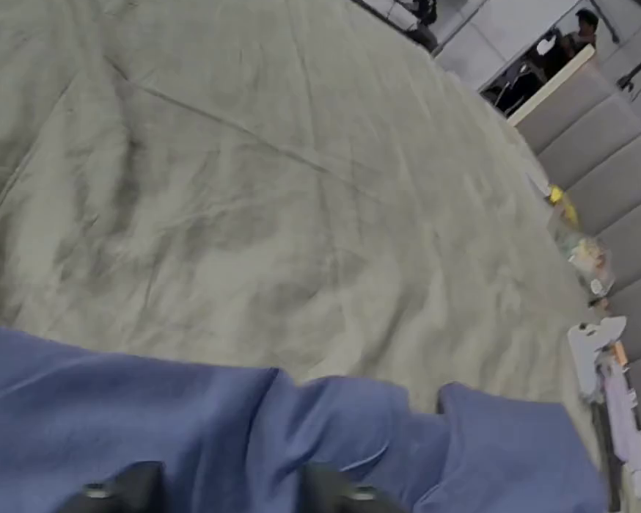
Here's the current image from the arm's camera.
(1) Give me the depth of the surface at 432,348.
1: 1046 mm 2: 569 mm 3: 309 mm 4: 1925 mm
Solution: 3
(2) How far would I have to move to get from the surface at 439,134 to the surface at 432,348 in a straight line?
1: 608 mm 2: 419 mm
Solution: 2
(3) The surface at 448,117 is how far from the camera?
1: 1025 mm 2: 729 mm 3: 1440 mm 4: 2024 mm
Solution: 2
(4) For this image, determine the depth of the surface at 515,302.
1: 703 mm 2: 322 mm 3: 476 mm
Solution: 3
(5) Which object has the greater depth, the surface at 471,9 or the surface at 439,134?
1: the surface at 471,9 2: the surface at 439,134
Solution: 1
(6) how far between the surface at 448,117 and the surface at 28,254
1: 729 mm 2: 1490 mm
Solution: 1
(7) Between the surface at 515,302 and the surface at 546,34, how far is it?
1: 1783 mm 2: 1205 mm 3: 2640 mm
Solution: 3
